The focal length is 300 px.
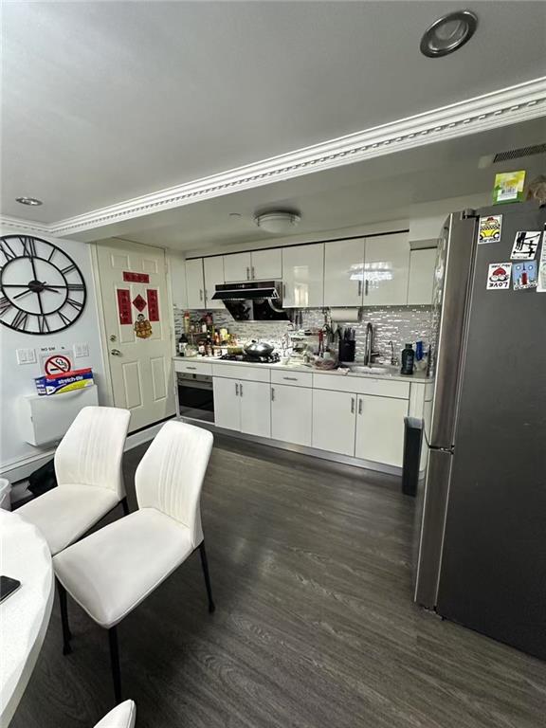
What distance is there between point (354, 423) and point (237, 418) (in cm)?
135

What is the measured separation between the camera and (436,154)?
1360mm

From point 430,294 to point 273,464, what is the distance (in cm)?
214

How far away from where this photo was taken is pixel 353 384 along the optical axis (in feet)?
8.89

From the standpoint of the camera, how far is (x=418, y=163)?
4.70ft

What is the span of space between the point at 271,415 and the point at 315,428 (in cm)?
50

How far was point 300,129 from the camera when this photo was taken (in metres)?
1.32

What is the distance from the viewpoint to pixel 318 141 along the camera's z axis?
142cm

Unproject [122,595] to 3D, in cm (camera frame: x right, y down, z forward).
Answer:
(-55, 85, 109)

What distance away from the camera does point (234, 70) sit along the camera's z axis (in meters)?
1.01

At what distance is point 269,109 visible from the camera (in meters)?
1.20

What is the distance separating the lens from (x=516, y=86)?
42.1 inches

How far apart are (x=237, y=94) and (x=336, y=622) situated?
2319mm

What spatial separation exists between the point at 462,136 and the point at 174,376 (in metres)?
3.53

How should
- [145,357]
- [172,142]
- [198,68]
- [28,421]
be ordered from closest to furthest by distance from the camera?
1. [198,68]
2. [172,142]
3. [28,421]
4. [145,357]

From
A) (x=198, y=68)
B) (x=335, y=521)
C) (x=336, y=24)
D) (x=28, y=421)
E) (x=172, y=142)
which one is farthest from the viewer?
(x=28, y=421)

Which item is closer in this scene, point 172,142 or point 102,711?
point 102,711

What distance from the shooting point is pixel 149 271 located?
3506mm

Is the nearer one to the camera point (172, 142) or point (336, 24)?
point (336, 24)

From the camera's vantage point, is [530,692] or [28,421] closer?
[530,692]

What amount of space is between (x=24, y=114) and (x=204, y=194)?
33.8 inches

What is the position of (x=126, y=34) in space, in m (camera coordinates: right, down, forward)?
(-0.43, -0.97, 0.88)

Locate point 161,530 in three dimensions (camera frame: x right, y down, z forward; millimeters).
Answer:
(-524, 783, 1404)
